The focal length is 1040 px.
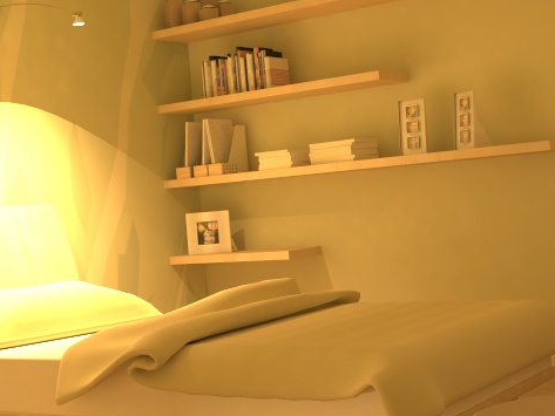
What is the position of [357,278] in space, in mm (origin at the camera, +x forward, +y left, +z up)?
(5216, -393, -344)

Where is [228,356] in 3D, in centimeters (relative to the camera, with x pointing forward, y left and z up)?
(291, 14, -41)

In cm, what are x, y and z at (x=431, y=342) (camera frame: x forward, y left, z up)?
(278, -40, -35)

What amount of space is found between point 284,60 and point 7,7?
142cm

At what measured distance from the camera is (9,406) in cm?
345

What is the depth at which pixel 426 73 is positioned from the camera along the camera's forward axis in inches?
194

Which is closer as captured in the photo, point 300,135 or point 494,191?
point 494,191

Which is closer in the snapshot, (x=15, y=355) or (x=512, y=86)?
(x=15, y=355)

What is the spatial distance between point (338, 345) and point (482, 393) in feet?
1.64

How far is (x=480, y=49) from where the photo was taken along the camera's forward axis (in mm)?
4781

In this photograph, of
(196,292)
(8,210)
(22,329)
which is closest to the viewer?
(22,329)

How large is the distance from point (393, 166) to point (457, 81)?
0.51 m

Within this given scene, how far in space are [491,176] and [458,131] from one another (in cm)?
28

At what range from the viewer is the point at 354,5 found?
5.01m

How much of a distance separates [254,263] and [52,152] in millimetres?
1299

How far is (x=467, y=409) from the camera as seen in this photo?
2.95 m

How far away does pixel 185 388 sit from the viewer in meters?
2.93

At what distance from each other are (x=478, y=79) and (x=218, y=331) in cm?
217

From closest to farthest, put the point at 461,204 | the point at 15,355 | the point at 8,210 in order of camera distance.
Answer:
the point at 15,355
the point at 8,210
the point at 461,204

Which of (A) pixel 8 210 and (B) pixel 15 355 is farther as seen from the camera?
(A) pixel 8 210

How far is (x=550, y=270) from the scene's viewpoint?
4669 mm

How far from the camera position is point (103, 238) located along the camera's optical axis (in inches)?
200

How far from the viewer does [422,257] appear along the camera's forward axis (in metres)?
5.01
